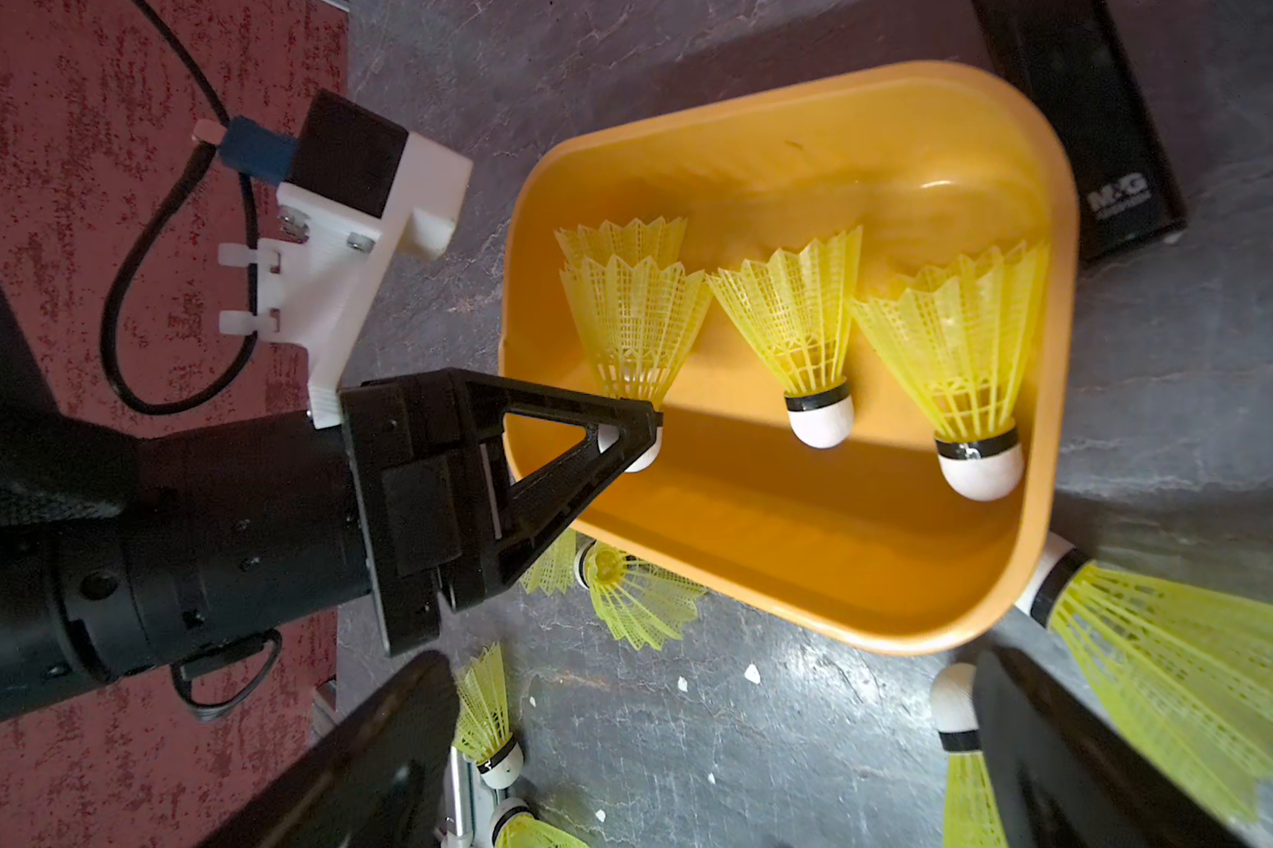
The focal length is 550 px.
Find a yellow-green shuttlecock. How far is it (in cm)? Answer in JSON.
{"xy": [484, 738], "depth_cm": 37.0}
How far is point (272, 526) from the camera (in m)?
0.143
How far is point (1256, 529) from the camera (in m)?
0.164
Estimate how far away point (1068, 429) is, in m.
0.193
